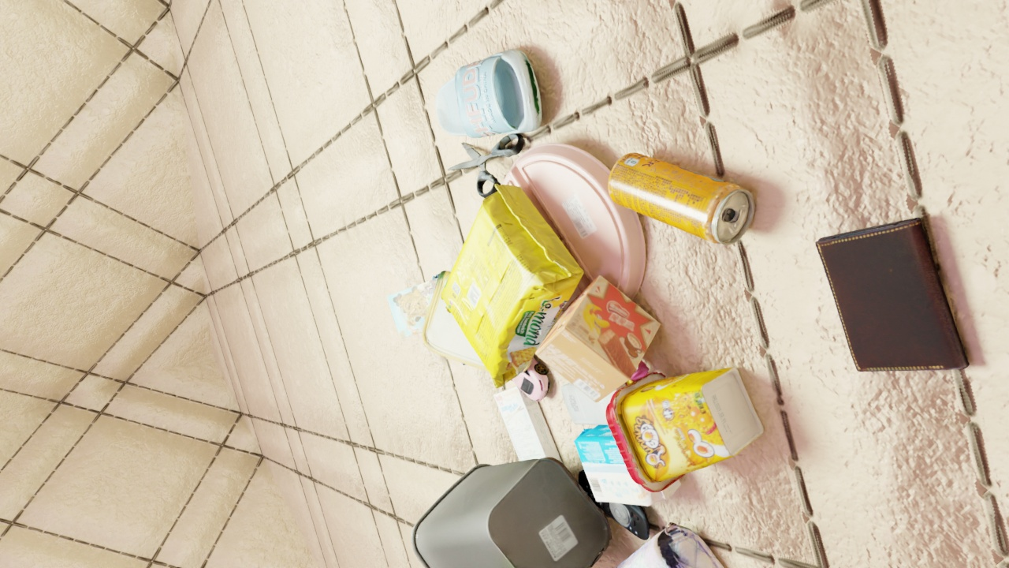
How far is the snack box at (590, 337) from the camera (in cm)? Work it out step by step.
Edge pixels: (632, 300), (567, 382)
True span ≈ 12.0 cm
Span in pixels = √((632 - 567)² + (382 - 300)²) = 105 px
Focal length ≈ 720 px
Depth = focal length × true span / span in pixels = 720 × 12.0 / 105 = 82.3 cm
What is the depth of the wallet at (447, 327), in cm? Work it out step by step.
Edge pixels: (444, 271), (474, 367)
True span ≈ 17.0 cm
Span in pixels = √((474 - 444)² + (367 - 271)²) = 101 px
Depth = focal length × true span / span in pixels = 720 × 17.0 / 101 = 121.2 cm
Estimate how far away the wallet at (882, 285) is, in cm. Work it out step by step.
Edge pixels: (870, 227), (915, 370)
True span ≈ 12.3 cm
Span in pixels = √((915 - 870)² + (370 - 227)²) = 150 px
Depth = focal length × true span / span in pixels = 720 × 12.3 / 150 = 59.0 cm
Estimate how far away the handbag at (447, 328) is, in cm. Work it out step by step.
Edge pixels: (443, 271), (480, 369)
True span ≈ 15.0 cm
Span in pixels = √((480 - 443)² + (369 - 271)²) = 105 px
Depth = focal length × true span / span in pixels = 720 × 15.0 / 105 = 102.9 cm
